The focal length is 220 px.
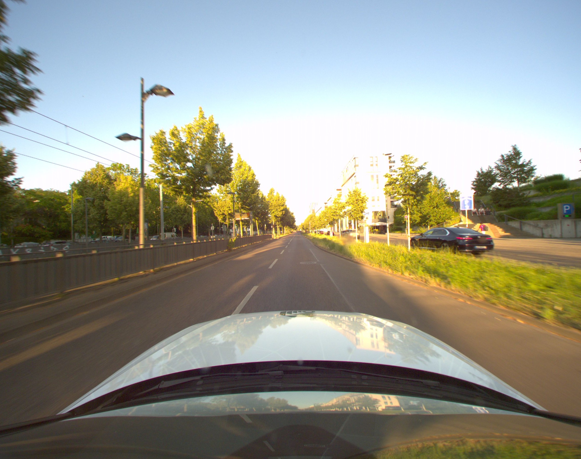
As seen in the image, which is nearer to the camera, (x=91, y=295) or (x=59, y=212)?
(x=91, y=295)

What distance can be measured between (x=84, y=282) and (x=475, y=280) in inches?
353

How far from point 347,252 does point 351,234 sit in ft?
71.4

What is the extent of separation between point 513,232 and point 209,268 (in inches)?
1144

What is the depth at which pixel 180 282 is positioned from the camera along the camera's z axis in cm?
663

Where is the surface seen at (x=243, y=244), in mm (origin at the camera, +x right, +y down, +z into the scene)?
(-4656, 1454, 19662)

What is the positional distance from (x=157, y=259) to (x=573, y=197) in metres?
34.9

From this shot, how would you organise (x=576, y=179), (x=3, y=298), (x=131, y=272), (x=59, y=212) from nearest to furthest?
(x=3, y=298), (x=131, y=272), (x=576, y=179), (x=59, y=212)

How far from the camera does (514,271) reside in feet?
17.4

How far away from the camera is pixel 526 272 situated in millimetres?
5211

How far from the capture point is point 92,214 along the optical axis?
92.8 ft

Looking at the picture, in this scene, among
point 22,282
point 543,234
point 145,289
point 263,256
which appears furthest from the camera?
point 543,234

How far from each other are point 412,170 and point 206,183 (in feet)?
36.7

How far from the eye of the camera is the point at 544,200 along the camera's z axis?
25.1 meters

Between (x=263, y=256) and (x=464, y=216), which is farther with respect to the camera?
(x=464, y=216)

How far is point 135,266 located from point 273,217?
43507 millimetres

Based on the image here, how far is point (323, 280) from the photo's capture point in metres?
6.55

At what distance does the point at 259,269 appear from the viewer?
345 inches

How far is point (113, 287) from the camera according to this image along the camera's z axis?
5.68 metres

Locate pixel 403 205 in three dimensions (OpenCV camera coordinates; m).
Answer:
(5.68, -1.18, 11.36)

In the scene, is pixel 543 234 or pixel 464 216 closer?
pixel 543 234

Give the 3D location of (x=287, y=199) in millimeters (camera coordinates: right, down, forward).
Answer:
(-1791, -6635, 51364)

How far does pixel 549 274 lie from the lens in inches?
214
